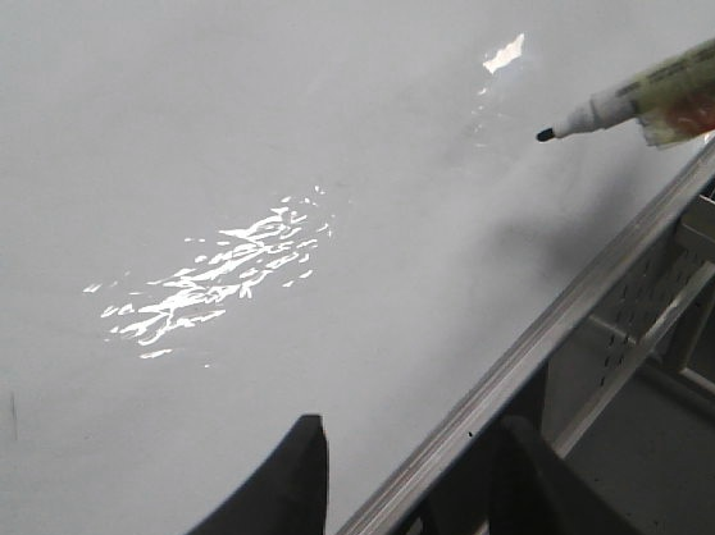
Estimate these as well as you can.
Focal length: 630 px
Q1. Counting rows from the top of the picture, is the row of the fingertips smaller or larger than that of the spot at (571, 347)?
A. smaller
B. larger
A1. B.

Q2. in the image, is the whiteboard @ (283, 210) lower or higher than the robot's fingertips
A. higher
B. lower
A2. A.

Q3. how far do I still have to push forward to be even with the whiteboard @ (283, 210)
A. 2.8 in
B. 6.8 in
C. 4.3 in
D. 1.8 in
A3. B.

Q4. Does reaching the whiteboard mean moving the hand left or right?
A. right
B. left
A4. B.

